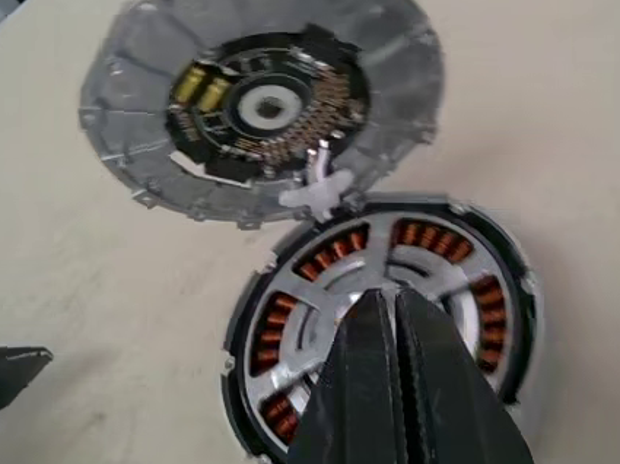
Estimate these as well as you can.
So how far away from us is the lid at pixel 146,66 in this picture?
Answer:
It's 12.9 cm away.
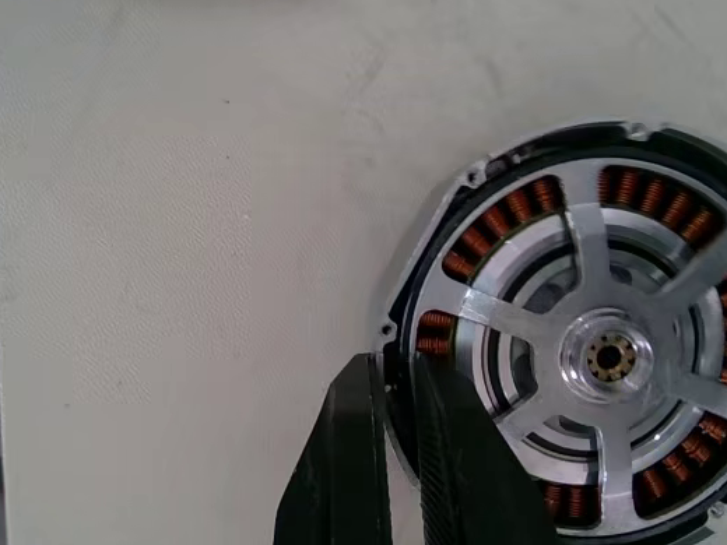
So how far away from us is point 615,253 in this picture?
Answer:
It's 10.8 cm away.
